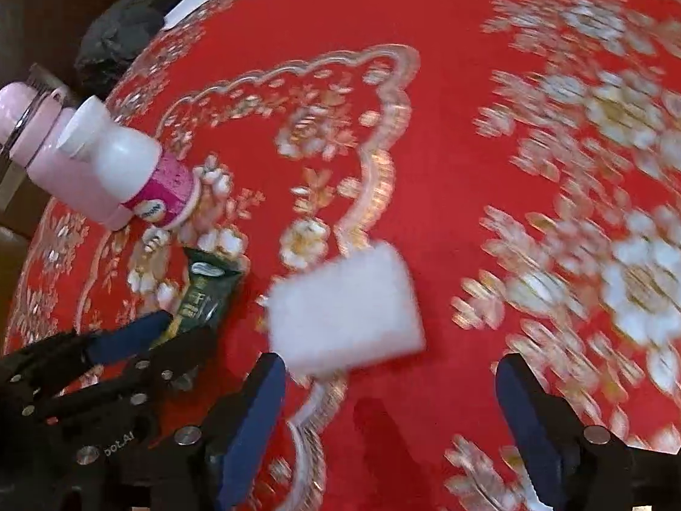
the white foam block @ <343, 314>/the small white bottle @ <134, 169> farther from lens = small white bottle
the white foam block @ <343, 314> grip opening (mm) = 43
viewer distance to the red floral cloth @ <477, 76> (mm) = 207
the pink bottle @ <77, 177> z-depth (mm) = 208
